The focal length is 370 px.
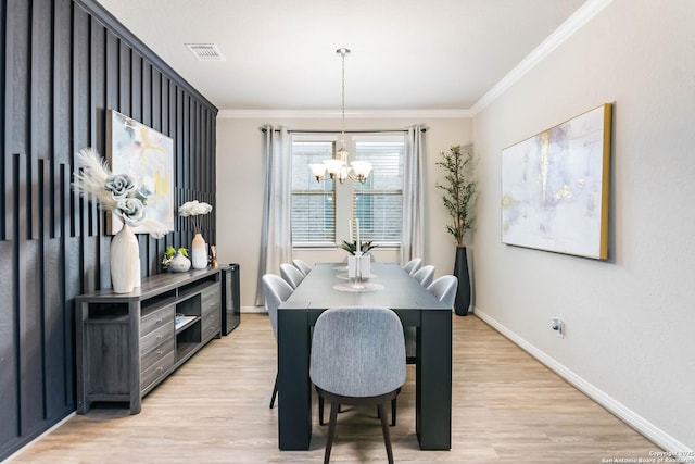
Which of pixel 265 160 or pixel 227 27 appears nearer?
pixel 227 27

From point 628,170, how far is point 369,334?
1.88 m

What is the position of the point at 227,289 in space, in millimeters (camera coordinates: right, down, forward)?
(-1321, 634, 4105)

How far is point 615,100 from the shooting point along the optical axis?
7.75 ft

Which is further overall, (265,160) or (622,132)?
(265,160)

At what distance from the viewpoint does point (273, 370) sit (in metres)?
3.12

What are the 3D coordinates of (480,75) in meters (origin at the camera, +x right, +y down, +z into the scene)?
(1.36, -1.60, 3.81)

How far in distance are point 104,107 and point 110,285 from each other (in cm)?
130

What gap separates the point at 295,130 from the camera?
5.02 metres

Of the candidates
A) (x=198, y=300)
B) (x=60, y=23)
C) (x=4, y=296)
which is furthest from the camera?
(x=198, y=300)

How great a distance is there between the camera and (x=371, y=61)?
3.45 meters

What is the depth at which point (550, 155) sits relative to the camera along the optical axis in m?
3.04

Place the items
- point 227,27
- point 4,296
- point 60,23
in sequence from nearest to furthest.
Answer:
point 4,296
point 60,23
point 227,27

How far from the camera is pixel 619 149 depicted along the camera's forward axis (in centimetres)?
232

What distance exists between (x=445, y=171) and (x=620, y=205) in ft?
9.32

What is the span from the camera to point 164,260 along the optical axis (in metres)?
3.54

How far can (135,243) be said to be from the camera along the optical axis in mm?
2584

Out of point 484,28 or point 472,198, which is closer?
point 484,28

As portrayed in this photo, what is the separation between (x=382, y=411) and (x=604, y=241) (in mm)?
1781

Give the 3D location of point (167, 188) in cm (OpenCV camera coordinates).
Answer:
(-173, -42, 360)

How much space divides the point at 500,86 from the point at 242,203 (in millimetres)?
3458

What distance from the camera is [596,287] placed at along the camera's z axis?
2525 millimetres

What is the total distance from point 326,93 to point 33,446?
3.89m
